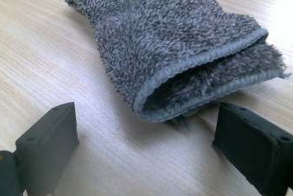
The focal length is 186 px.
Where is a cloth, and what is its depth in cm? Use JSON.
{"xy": [179, 51], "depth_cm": 8.1}
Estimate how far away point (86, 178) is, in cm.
9.6
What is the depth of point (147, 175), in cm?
9.7
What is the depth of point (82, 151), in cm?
10.2
